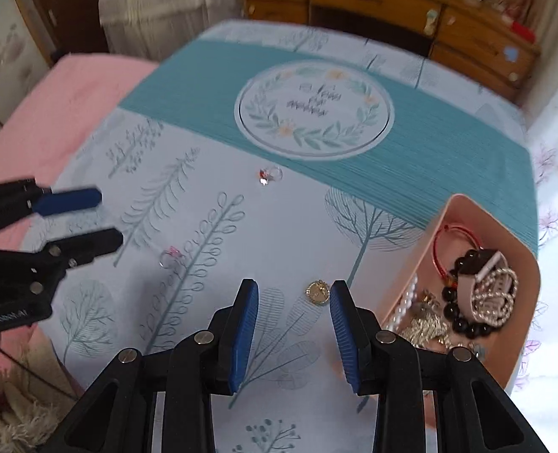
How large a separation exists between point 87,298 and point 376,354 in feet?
0.93

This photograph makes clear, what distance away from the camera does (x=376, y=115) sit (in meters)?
0.27

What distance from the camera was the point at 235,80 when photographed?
321mm

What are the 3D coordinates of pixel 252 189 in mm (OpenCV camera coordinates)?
(-25, -35, 245)

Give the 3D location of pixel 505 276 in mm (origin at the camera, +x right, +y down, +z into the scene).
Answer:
(200, 45, 161)

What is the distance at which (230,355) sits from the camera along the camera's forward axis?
73 mm

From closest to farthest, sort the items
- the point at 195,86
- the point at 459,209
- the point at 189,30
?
1. the point at 459,209
2. the point at 195,86
3. the point at 189,30

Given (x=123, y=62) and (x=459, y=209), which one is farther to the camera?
(x=123, y=62)

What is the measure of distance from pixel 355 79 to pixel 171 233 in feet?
0.98

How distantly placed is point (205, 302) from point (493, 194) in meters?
0.32

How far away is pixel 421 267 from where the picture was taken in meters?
0.19

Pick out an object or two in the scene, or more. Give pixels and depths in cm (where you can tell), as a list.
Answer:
- pink box (421, 248)
- watch (465, 295): 16.2 cm
- pink-stone clear ring (171, 256)
- red-stone ring (268, 176)
- gold round pendant (317, 292): 20.1 cm

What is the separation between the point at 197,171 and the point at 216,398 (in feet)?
0.72

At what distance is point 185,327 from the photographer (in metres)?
0.20

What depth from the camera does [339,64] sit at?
317mm

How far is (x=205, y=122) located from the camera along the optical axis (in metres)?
0.29

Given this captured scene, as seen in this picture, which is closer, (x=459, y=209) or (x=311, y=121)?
(x=459, y=209)

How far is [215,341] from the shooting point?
78 mm
